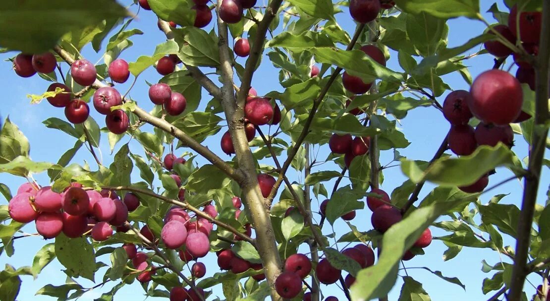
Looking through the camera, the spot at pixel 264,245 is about 0.674 m away.
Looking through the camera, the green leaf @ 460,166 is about 0.427 m away.
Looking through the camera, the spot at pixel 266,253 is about 0.673 m away.
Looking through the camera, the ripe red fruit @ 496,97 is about 0.459 m away.
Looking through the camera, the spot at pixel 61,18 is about 0.302 m away.
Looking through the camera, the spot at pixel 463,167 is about 0.427 m away.
